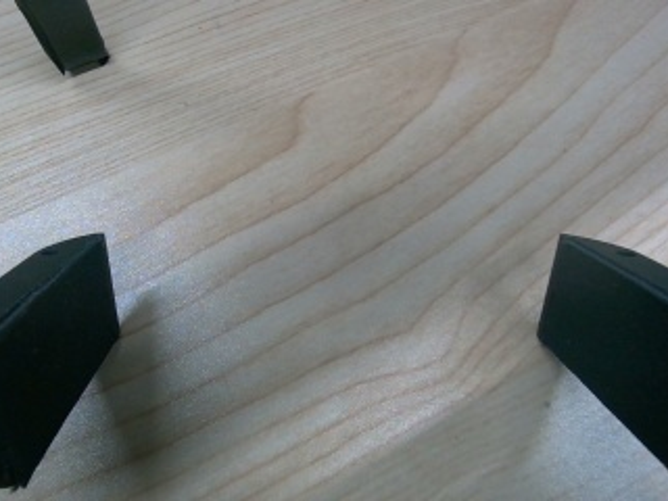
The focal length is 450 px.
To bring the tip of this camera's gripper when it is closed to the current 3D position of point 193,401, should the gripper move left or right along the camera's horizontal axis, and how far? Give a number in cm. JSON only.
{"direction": "left", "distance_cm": 3.8}

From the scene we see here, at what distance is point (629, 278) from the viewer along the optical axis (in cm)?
8.0

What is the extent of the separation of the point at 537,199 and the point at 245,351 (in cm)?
11.1

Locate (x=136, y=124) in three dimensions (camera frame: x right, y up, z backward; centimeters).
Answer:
(-7.2, 4.6, -15.8)

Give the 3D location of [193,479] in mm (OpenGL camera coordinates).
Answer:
(-38, -61, -118)

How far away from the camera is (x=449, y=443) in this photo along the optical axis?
0.127 meters

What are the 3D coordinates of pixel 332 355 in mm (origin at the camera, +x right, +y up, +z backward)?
(-1, -31, -133)

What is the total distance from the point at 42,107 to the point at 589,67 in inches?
8.26

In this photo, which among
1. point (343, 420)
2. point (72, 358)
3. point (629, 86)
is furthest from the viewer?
point (629, 86)

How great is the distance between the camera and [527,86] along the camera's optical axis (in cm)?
18.3

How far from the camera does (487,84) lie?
0.597 feet

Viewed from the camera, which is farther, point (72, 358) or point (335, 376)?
point (335, 376)

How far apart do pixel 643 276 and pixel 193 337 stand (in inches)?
4.26

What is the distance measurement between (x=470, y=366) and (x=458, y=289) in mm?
24

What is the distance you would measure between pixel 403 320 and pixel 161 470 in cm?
8.0

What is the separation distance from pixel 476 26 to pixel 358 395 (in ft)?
0.509

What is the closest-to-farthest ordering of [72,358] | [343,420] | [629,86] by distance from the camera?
[72,358], [343,420], [629,86]

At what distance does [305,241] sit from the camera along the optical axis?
0.478 feet

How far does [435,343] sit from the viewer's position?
0.138 meters

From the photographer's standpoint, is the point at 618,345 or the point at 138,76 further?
the point at 138,76

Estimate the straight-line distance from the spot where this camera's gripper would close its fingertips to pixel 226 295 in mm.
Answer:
39

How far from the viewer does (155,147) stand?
0.502 feet

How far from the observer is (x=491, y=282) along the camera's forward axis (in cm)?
14.7

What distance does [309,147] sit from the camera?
16.2cm

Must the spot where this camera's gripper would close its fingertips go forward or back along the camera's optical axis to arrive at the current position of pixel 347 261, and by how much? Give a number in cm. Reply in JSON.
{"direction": "forward", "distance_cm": 3.1}

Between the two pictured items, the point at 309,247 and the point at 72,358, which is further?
the point at 309,247

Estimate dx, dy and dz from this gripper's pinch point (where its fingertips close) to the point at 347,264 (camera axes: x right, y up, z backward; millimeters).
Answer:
(5, 3, -30)
